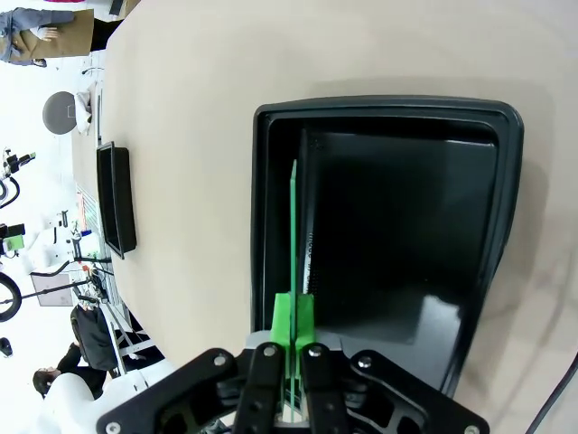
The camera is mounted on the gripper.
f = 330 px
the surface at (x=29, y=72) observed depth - 198.9 centimetres
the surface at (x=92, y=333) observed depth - 151.7 centimetres
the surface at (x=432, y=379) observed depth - 15.1 centimetres
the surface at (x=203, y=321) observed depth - 35.0 centimetres
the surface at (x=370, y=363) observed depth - 10.0 centimetres
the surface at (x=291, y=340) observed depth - 11.8 centimetres
